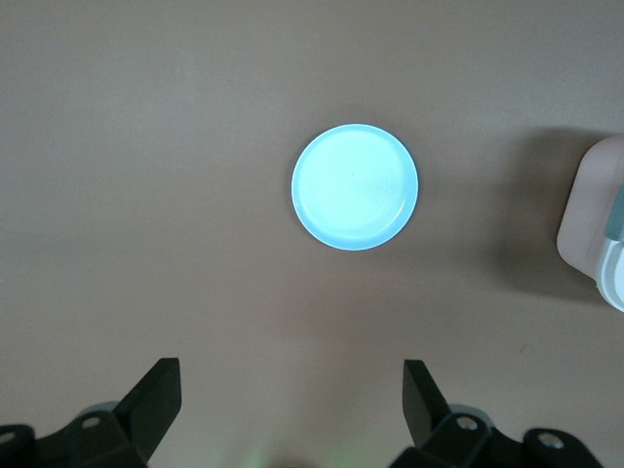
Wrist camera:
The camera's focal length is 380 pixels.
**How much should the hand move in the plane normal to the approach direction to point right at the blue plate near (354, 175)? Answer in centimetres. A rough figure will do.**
7 centimetres to the right, 12 centimetres up

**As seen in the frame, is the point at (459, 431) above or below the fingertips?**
below

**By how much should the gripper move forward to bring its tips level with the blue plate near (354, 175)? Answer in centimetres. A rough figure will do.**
41 centimetres

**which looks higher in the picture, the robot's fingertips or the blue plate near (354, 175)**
the blue plate near (354, 175)

